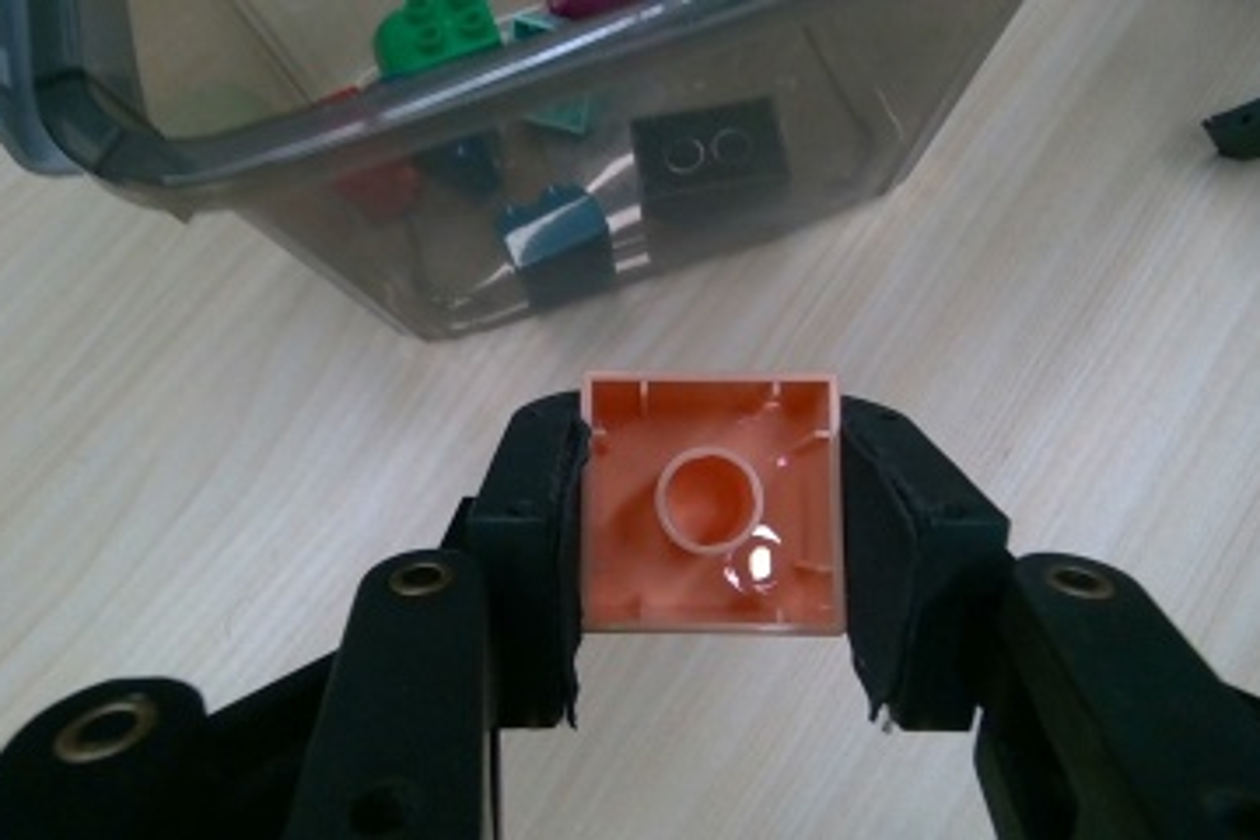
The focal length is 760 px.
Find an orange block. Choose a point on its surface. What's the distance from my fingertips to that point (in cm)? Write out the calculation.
Where the fingertips would meet: pixel (704, 470), depth ≈ 11.4 cm
Orange block: pixel (708, 474), depth ≈ 9.9 cm
Forward = object depth - fingertip depth = 9.9 - 11.4 = -1.5 cm
Right of the fingertips ≈ -0.1 cm
Down from the fingertips ≈ 0.0 cm
Straight-line distance = sqrt(forward^2 + right^2 + down^2) = sqrt((-1.5)^2 + (-0.1)^2 + 0.0^2) = 1.5 cm
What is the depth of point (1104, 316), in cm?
25.0
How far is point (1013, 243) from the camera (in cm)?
26.0
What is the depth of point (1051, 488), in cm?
23.4
